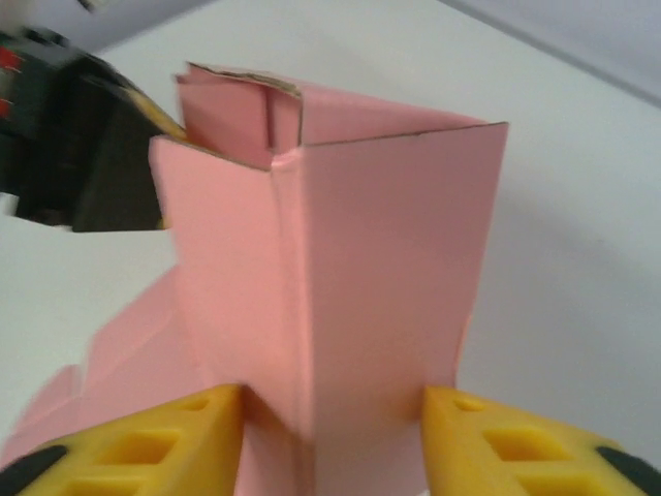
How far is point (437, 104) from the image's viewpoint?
0.424m

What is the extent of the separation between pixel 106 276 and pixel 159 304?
0.234 ft

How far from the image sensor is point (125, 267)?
350mm

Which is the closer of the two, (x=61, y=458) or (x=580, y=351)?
(x=61, y=458)

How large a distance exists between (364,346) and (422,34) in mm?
512

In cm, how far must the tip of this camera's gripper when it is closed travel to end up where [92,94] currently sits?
14.3

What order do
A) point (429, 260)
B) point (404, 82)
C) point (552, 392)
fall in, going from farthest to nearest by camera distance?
point (404, 82)
point (552, 392)
point (429, 260)

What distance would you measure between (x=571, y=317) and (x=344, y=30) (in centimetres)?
43.1

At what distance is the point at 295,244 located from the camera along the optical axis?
0.067 m

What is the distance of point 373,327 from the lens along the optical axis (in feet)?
0.264

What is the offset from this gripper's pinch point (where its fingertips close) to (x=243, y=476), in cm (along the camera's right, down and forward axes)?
(-2.4, 2.4, 1.1)

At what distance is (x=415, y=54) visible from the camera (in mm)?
475

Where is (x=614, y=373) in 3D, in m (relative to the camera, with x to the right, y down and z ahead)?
(0.188, 0.084, 0.267)

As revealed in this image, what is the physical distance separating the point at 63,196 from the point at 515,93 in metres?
0.422

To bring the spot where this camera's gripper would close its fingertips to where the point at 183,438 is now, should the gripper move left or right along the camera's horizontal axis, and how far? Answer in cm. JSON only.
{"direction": "left", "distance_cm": 2.6}

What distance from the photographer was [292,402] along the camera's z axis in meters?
0.080

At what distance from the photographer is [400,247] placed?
3.07 inches

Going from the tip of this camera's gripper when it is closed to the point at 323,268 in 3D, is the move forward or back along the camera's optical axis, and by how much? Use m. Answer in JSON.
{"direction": "back", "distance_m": 0.023}

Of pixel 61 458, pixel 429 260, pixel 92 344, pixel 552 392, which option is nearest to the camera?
pixel 61 458

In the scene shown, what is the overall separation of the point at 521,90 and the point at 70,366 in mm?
488

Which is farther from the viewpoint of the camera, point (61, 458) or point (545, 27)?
point (545, 27)

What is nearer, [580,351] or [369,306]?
[369,306]

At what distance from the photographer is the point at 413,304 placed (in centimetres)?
8.5

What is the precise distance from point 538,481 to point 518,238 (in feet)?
0.986

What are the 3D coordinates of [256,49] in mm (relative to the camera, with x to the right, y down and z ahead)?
(-97, -254, 513)

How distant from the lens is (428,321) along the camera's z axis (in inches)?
3.48

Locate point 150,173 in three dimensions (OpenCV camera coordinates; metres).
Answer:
(-0.077, -0.032, 0.170)
